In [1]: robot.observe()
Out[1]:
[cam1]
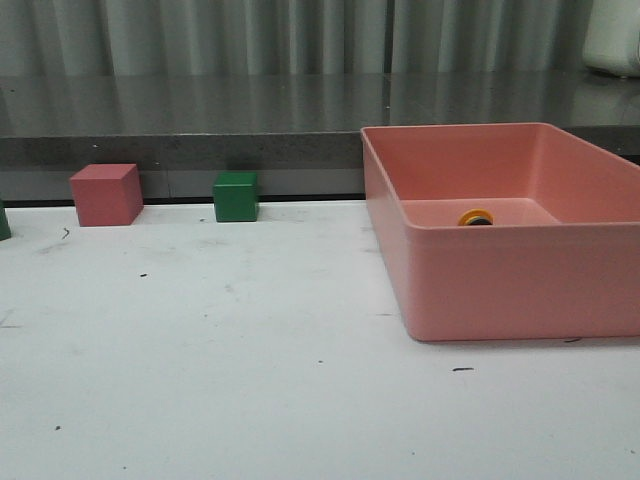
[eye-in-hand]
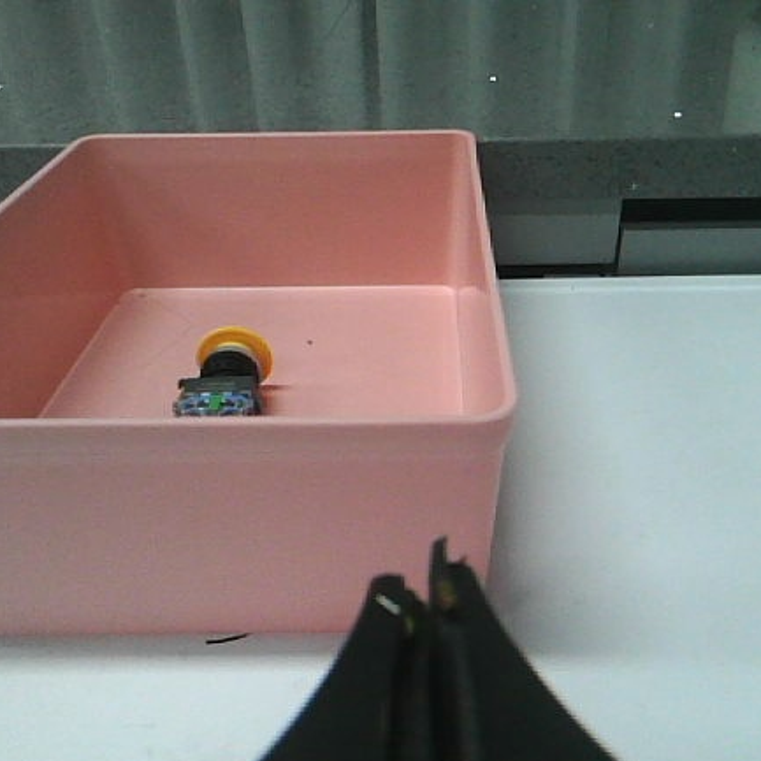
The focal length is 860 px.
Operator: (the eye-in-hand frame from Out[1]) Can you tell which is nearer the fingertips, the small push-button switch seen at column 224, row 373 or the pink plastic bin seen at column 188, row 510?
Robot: the pink plastic bin
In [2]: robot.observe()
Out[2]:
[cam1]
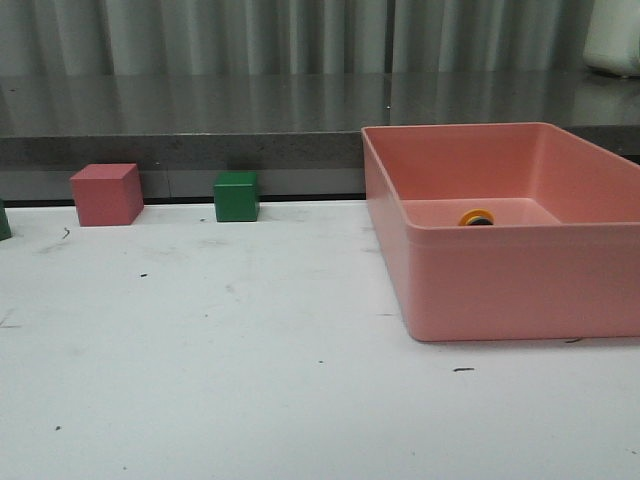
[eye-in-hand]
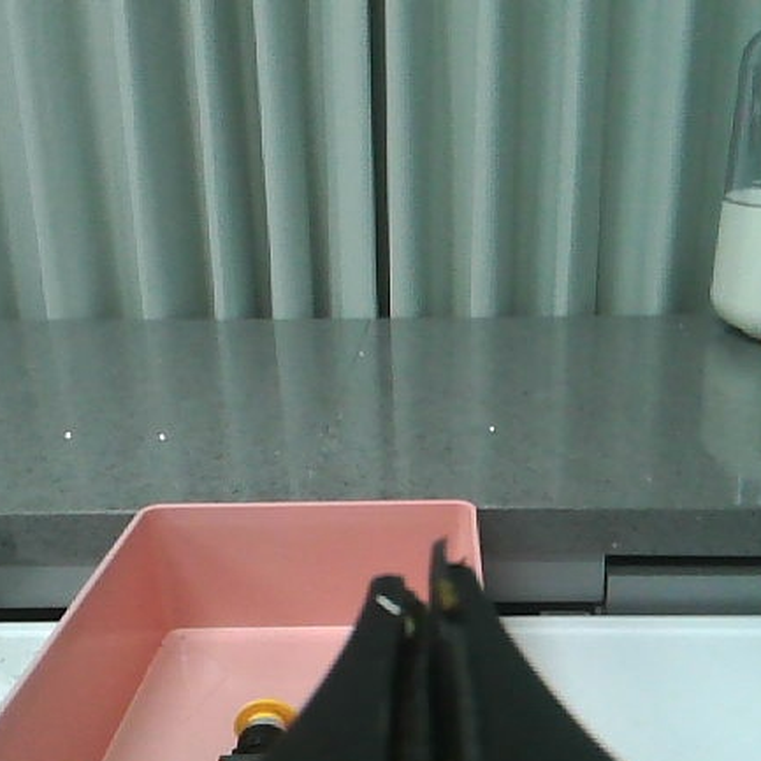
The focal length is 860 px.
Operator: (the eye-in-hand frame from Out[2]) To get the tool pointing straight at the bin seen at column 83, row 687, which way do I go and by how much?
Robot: 19.2 centimeters to the left and 25.8 centimeters down
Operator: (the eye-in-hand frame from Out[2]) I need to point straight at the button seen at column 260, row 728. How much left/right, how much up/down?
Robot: 8.9 centimeters to the left and 27.4 centimeters down
